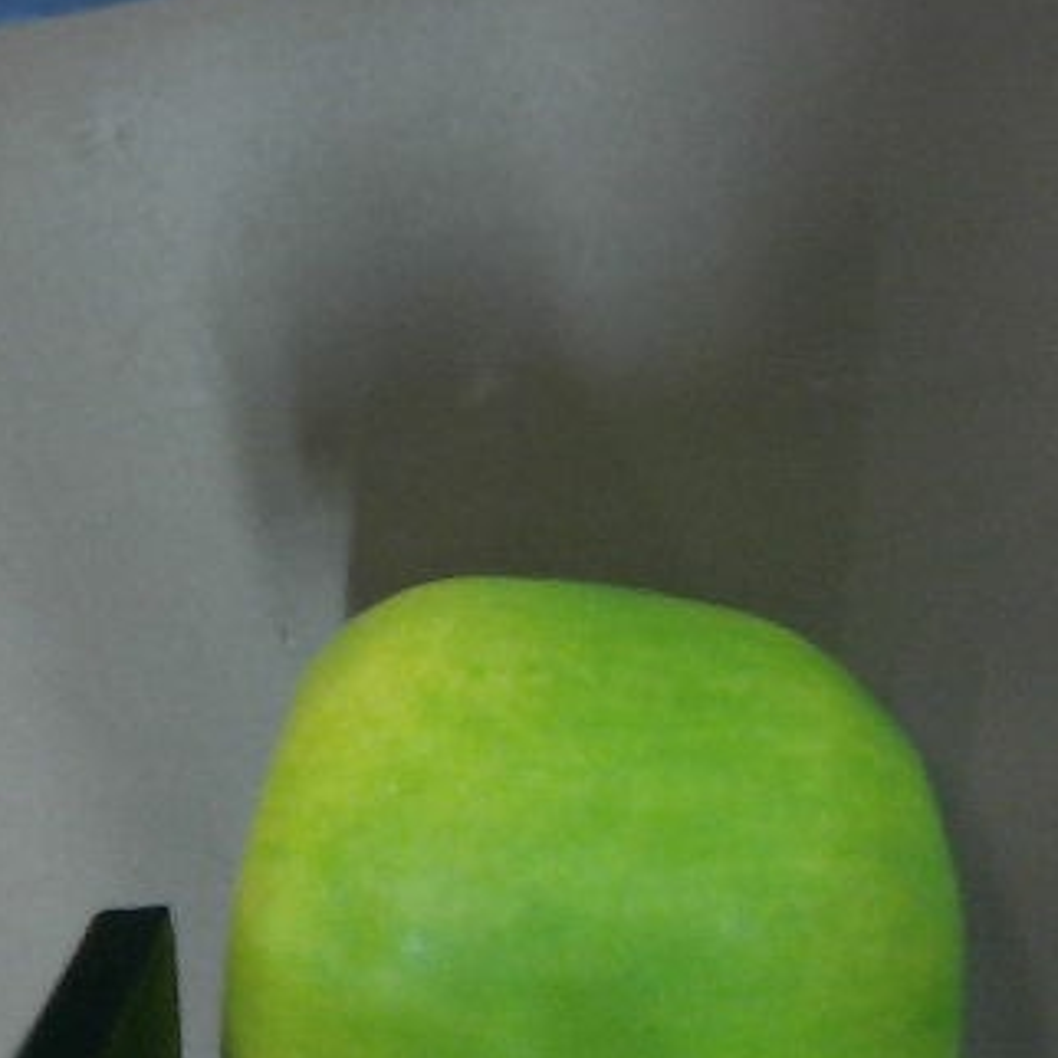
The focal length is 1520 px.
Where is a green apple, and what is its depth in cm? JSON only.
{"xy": [596, 892], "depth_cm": 13.7}
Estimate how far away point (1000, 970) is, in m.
0.197
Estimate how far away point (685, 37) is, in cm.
16.5
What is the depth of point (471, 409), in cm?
17.9
